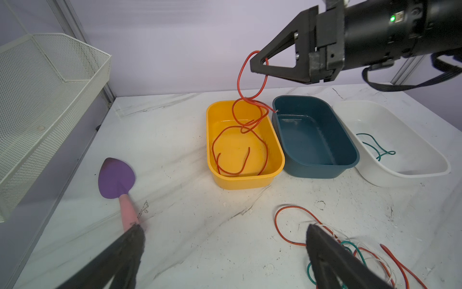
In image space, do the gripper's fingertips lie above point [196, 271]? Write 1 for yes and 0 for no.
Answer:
1
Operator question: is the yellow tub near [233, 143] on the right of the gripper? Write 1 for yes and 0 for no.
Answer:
1
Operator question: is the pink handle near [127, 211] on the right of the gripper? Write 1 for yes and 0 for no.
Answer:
0
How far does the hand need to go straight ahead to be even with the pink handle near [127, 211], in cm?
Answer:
15.9
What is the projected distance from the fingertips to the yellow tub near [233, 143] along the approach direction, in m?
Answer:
0.335
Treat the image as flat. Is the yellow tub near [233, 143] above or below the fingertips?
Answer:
above
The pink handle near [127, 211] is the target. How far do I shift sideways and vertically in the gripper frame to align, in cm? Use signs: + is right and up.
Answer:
-18.3, -15.7
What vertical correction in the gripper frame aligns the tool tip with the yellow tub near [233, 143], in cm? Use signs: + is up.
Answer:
-11.6
